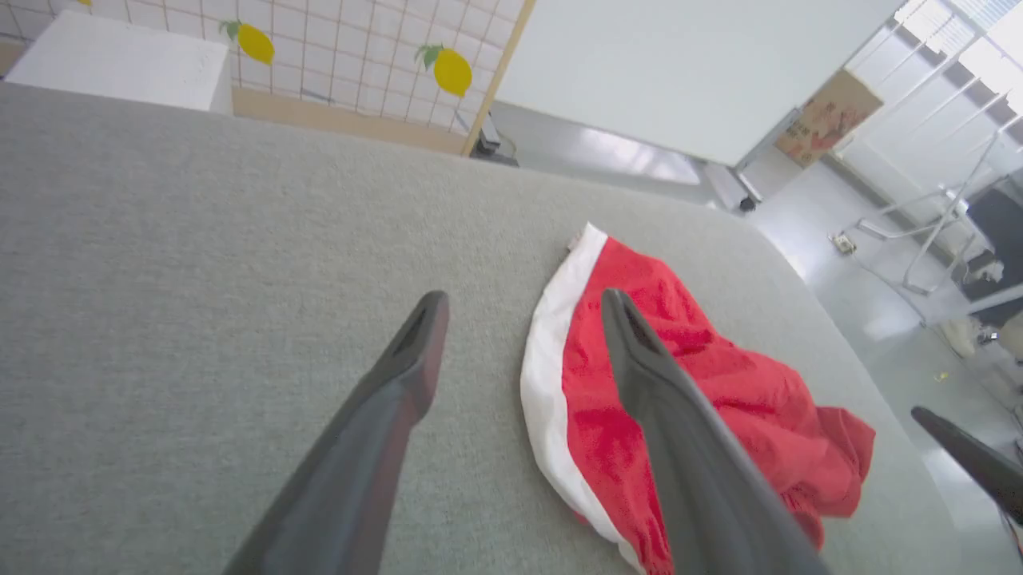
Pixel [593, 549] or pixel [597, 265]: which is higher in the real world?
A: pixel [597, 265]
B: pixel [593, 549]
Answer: A
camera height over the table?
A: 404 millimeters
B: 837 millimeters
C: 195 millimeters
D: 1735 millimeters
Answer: C
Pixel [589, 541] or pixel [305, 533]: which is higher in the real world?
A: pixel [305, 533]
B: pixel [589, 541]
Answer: A
